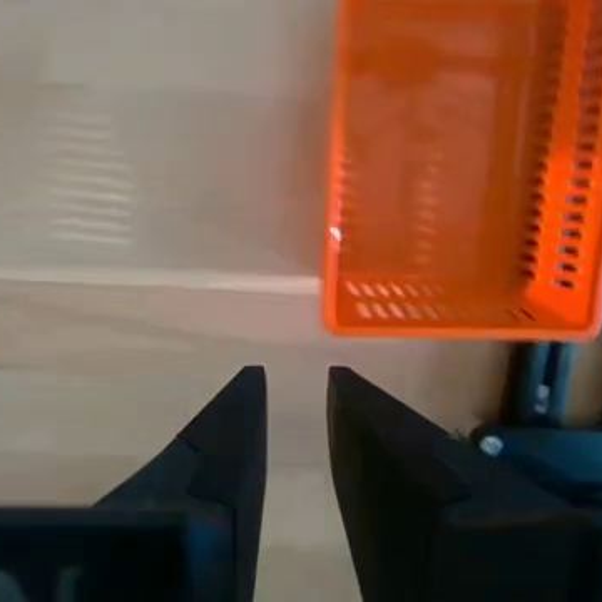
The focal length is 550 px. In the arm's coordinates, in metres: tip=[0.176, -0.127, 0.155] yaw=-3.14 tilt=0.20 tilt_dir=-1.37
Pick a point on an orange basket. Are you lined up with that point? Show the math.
Orange basket: at (487, 91)
Where the gripper would land: (278, 284)
Offset right in the picture ≈ 0.093 m
Offset up in the picture ≈ 0.091 m
Picture right, in the arm's axes = (cos(yaw), sin(yaw)) = (cos(-3.14), sin(-3.14)) = (-1.000, -0.002)
Picture up, in the arm's axes = (-sin(yaw), cos(yaw)) = (0.002, -1.000)
Move = offset right × picture right + offset up × picture up = 0.093 × (-1.000, -0.002) + 0.091 × (0.002, -1.000) = (-0.093, -0.091) m
Target = tip + move = (0.176, -0.127) + (-0.093, -0.091) = (0.083, -0.218) m
Distance to move = √((-0.093)² + (-0.091)²) = 0.130 m
Lined up (within 0.02 m)? 0.130 ≥ 0.02, so no
